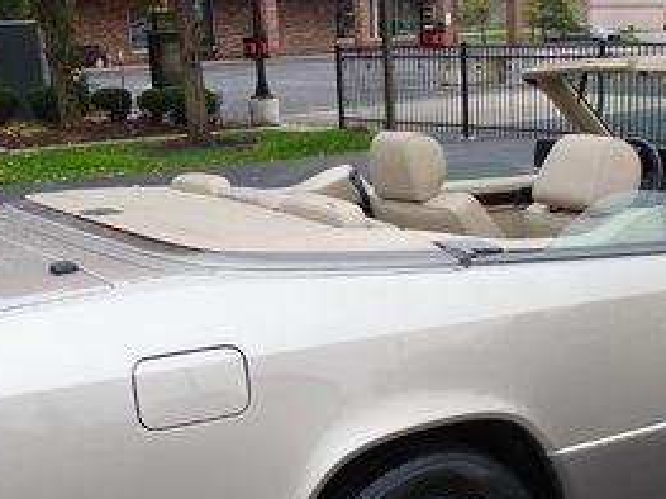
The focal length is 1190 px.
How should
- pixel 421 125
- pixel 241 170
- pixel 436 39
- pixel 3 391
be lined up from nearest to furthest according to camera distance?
pixel 3 391, pixel 241 170, pixel 421 125, pixel 436 39

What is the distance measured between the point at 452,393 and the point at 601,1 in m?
81.3

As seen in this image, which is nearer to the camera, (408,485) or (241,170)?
(408,485)

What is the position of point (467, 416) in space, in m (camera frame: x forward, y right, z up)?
(2.66, 0.30, -0.38)

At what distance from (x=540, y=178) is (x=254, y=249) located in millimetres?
1446

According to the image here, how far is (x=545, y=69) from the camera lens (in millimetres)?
4633

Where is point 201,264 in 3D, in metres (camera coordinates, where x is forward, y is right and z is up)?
(2.66, -0.28, -0.04)

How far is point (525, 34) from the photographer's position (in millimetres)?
56177

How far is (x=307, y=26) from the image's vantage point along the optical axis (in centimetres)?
4746

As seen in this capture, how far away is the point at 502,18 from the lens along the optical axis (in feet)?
200

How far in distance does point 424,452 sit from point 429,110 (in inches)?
595

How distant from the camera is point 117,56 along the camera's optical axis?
146ft

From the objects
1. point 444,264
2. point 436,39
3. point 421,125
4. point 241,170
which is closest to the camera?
point 444,264

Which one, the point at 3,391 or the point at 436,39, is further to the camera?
the point at 436,39

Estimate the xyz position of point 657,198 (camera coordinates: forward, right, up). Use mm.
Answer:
(3289, 907, 143)

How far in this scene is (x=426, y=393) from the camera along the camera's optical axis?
2616 millimetres

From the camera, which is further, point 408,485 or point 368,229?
point 368,229

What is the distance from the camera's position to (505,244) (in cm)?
297

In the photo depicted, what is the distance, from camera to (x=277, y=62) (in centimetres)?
4323

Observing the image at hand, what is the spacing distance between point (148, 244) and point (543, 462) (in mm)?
1090

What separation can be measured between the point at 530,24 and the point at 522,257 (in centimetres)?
5638

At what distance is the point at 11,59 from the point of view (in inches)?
908

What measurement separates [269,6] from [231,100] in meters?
18.8
